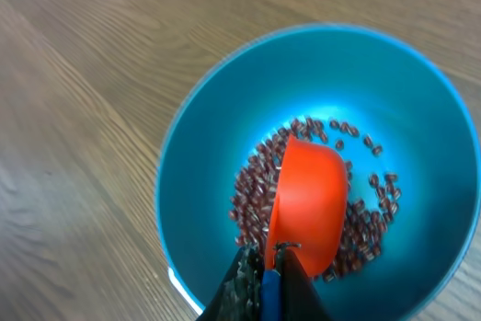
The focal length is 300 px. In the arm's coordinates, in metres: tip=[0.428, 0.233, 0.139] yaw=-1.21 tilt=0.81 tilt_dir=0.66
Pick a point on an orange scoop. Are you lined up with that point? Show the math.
Orange scoop: at (311, 191)
Where the gripper would land if it went straight down: (332, 261)
Gap right in the image ~ 0.009 m, after correcting for the viewing angle (in raw pixels, the point is left of the landing spot)
Gap up in the image ~ 0.027 m
Image right, in the arm's axes = (cos(yaw), sin(yaw)) = (cos(-1.21), sin(-1.21)) = (0.353, -0.936)
Image up, in the arm's axes = (-sin(yaw), cos(yaw)) = (0.936, 0.353)
Move = gap right * image right + gap up * image up = 0.009 * (0.353, -0.936) + 0.027 * (0.936, 0.353) = (0.028, 0.001) m
Target = tip + move = (0.428, 0.233) + (0.028, 0.001) = (0.456, 0.234) m
Length of the move = sqrt(0.028**2 + 0.001**2) = 0.028 m
Lined up (within 0.02 m)? 0.028 >= 0.02, so no
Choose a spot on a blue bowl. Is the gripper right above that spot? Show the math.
Blue bowl: at (321, 71)
Where the gripper would land if it went straight down: (332, 261)
Gap right in the image ~ 0.008 m, after correcting for the viewing angle (in raw pixels, the point is left of the landing spot)
Gap up in the image ~ 0.120 m
Image right, in the arm's axes = (cos(yaw), sin(yaw)) = (cos(-1.21), sin(-1.21)) = (0.353, -0.936)
Image up, in the arm's axes = (-sin(yaw), cos(yaw)) = (0.936, 0.353)
Move = gap right * image right + gap up * image up = 0.008 * (0.353, -0.936) + 0.120 * (0.936, 0.353) = (0.115, 0.035) m
Target = tip + move = (0.428, 0.233) + (0.115, 0.035) = (0.543, 0.268) m
Length of the move = sqrt(0.115**2 + 0.035**2) = 0.120 m
Lined up (within 0.02 m)? 0.120 >= 0.02, so no
